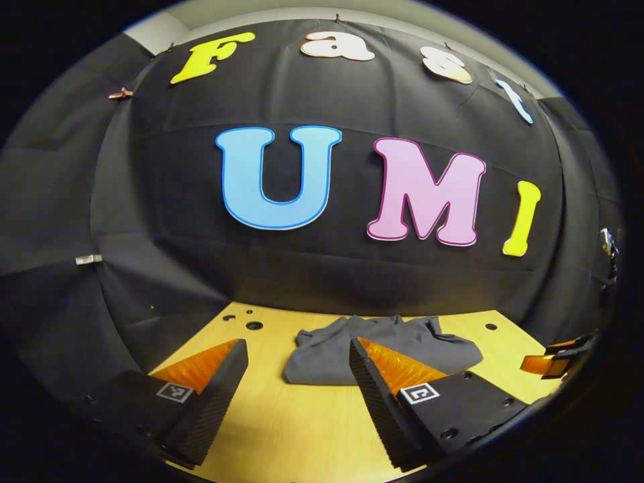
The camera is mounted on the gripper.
Operator: Is the surface at [393, 215] farther from the camera than the surface at [470, 313], or is it the other way around?
Robot: surface at [470, 313]
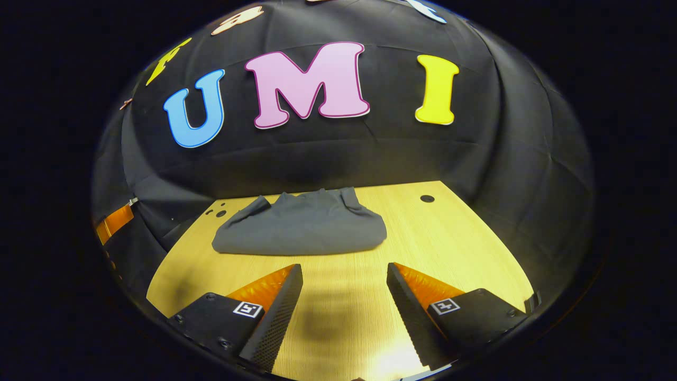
Operator: Is the surface at [323, 76] farther from the camera than the surface at [436, 284], or is it the other way around?
Robot: surface at [323, 76]
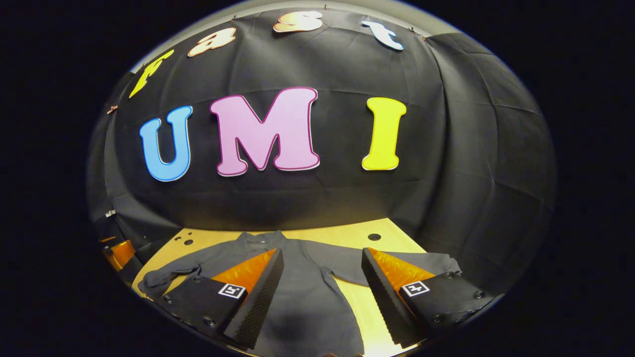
Operator: Is the surface at [410, 138] farther from the camera than the surface at [418, 229], or is it the other way around?
Robot: surface at [418, 229]
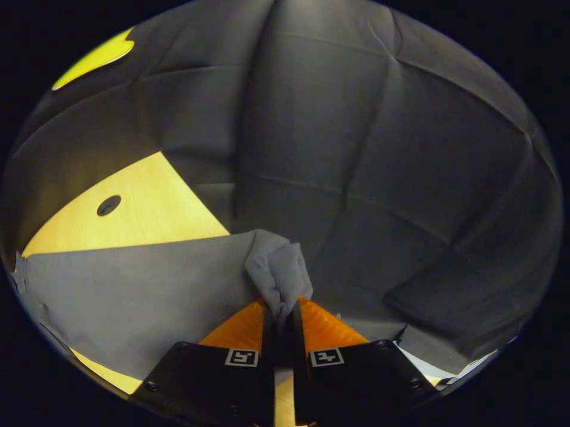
Operator: Is the surface at [348, 172] farther from the camera than the surface at [200, 193], or is it the other way around?
Robot: surface at [200, 193]
